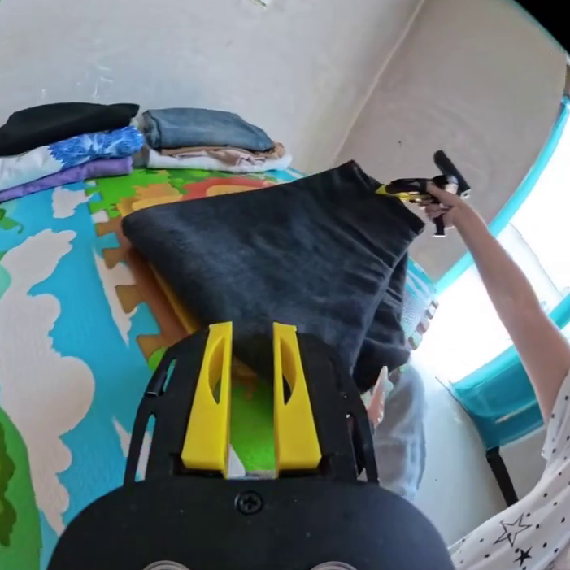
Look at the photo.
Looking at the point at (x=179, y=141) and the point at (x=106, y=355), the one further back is the point at (x=179, y=141).
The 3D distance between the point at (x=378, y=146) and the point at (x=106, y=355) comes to 202.6 centimeters.
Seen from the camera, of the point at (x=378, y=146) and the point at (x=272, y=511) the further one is the point at (x=378, y=146).
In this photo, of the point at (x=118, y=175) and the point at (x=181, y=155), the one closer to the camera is the point at (x=118, y=175).
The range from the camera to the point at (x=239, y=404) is 21.9 centimeters.
